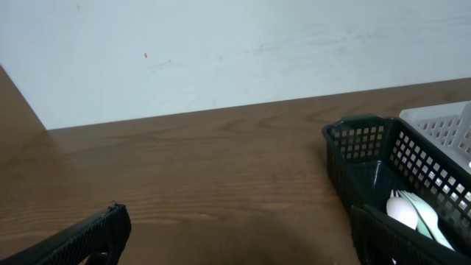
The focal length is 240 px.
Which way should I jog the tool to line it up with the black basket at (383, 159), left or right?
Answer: Right.
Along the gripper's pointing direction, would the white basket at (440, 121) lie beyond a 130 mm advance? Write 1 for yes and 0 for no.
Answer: 1
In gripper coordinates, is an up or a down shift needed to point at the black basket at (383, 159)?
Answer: Down.
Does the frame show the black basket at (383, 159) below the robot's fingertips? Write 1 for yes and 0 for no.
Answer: 0.
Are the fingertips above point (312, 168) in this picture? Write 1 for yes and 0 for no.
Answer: 0.
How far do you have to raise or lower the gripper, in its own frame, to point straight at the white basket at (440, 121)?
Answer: Down 83 mm.
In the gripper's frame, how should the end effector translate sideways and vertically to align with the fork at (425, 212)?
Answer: Right 242 mm, down 153 mm.
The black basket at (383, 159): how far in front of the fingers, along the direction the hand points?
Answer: 275 mm.
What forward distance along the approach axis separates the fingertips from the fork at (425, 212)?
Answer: 158 mm.
